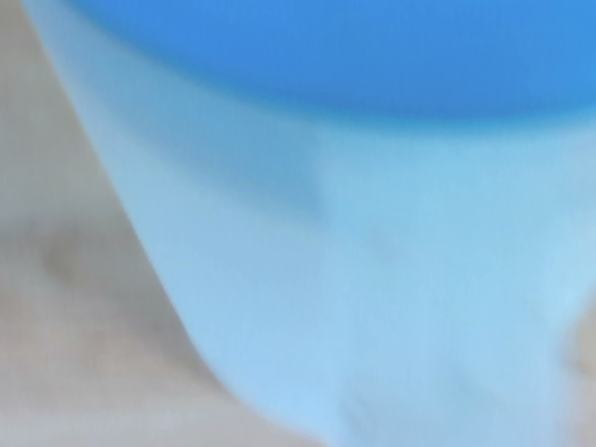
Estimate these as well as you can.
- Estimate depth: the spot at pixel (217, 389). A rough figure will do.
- 36 cm
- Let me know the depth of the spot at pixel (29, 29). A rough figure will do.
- 39 cm
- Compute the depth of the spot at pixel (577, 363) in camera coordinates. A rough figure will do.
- 37 cm
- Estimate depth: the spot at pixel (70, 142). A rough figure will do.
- 38 cm
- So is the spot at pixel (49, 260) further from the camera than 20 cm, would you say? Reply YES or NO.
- YES
